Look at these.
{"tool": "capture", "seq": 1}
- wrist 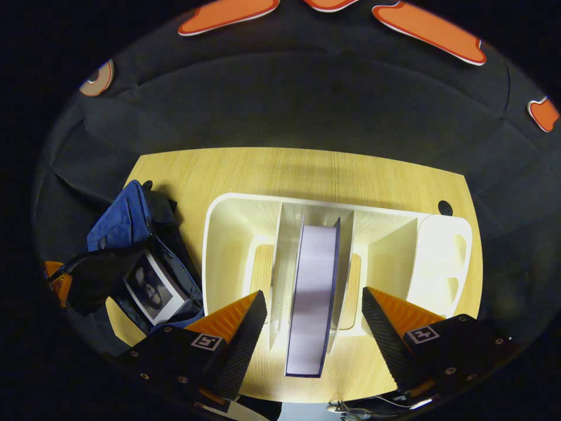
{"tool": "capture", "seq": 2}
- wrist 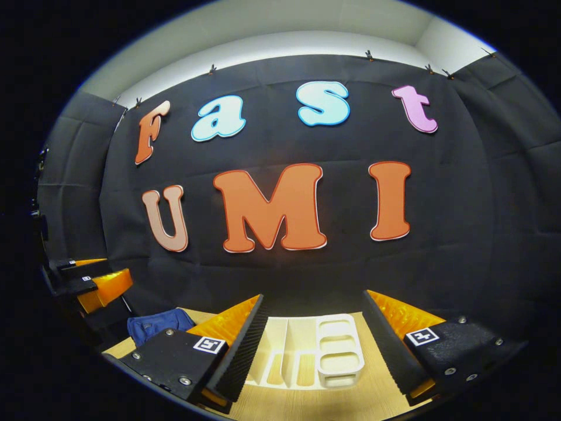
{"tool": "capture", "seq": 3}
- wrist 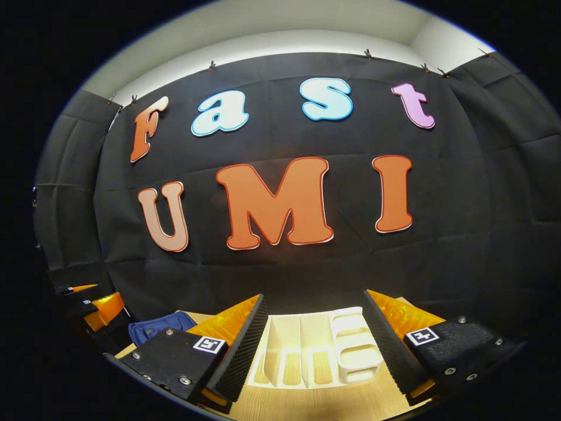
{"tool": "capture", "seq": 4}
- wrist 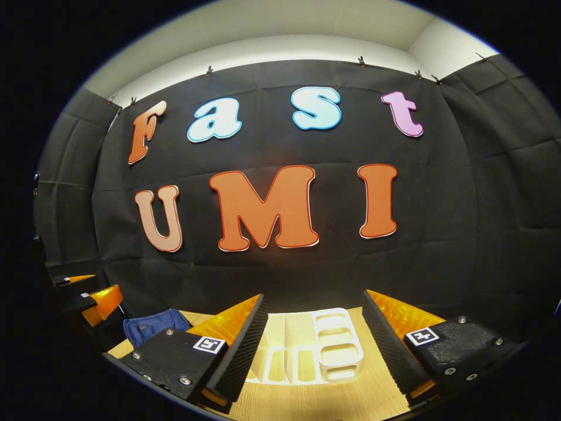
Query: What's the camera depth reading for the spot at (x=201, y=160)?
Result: 76.9 cm.
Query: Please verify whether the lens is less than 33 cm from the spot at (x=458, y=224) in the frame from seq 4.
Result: No.
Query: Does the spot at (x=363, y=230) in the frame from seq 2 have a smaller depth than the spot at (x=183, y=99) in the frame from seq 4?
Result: Yes.
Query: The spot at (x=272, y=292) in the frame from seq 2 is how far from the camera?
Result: 71.1 cm.
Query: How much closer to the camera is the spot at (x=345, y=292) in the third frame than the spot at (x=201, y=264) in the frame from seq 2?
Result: 10.2 cm.
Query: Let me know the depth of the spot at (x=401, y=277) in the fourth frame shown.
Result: 69.0 cm.
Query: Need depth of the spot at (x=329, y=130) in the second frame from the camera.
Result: 67.7 cm.
